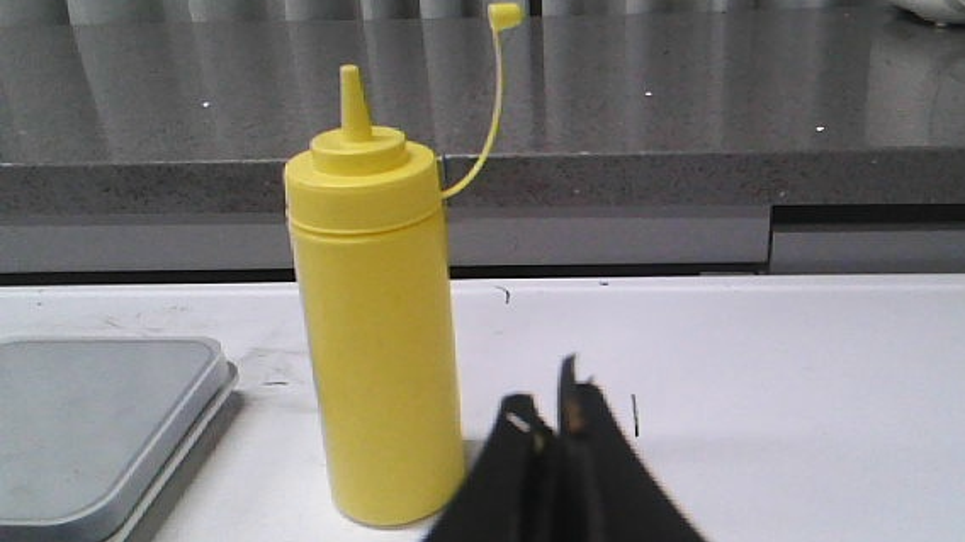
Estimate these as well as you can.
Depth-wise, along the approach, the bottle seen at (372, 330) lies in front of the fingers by twenty centimetres.
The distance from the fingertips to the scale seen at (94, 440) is thirty-four centimetres.
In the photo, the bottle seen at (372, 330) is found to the left of the gripper.
